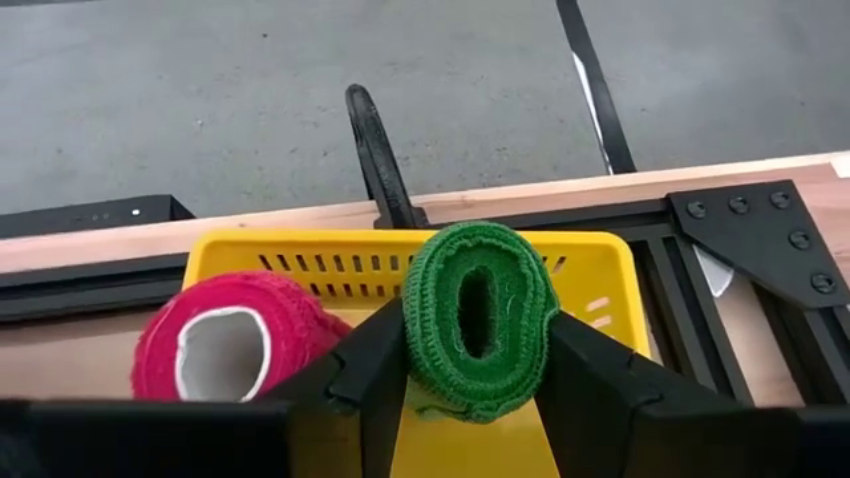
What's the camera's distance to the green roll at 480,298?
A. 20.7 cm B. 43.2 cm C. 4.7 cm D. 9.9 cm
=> D
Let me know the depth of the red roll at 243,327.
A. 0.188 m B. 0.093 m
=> B
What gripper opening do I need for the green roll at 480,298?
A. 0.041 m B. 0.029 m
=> B
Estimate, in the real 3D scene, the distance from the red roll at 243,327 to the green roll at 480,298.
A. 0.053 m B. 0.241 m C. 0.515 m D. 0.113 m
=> A
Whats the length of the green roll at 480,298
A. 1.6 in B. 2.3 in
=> A
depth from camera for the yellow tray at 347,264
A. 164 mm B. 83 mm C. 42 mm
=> A
